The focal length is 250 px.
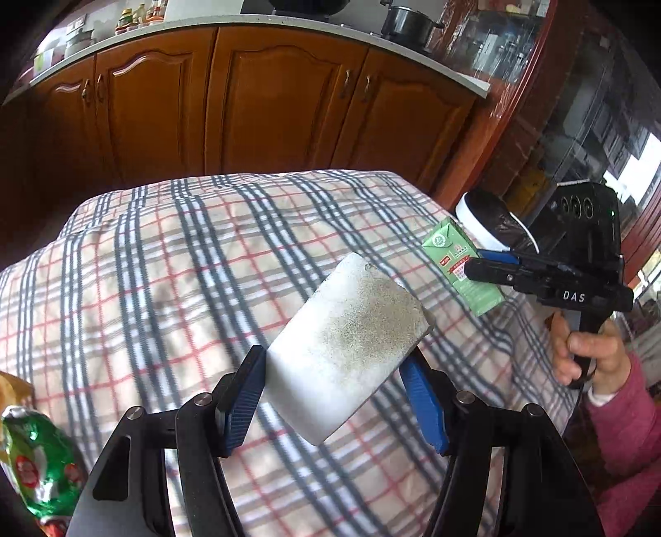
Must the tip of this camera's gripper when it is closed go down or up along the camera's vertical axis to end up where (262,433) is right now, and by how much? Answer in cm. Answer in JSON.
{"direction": "down", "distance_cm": 6.5}

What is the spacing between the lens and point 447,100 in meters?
0.697

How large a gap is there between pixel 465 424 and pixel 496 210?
0.562 metres

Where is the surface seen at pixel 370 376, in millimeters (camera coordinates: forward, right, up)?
(101, 14, -37)

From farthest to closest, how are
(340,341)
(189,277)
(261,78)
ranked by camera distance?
(261,78)
(189,277)
(340,341)

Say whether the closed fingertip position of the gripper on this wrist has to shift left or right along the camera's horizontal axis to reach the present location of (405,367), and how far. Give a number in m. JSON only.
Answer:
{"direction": "right", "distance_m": 0.031}

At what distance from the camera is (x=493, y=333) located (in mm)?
239

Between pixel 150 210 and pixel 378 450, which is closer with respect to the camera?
pixel 378 450

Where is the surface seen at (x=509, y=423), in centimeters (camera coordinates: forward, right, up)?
(6.0, 5.5, -4.4)

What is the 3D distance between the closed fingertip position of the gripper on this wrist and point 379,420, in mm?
90

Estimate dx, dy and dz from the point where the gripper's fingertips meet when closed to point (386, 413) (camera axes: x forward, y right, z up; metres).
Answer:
(0.051, 0.040, -0.065)

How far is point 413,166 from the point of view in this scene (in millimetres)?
937

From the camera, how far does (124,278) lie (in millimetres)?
190

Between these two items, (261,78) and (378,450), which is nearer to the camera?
(378,450)

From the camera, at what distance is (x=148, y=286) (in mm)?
195

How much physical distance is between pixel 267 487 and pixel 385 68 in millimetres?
969

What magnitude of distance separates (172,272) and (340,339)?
18.8cm

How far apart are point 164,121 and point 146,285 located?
28.63 inches

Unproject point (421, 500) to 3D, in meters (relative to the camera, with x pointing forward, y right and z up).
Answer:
(0.137, 0.065, -0.161)

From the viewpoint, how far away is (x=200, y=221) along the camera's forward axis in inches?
9.97

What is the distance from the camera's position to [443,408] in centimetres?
7.0

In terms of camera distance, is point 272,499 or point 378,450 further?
point 378,450

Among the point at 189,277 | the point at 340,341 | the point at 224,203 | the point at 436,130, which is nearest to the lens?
the point at 340,341

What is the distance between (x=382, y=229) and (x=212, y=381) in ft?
0.863

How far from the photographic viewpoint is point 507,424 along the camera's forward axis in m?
0.060

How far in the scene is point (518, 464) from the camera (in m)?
0.047

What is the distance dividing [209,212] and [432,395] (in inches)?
11.14
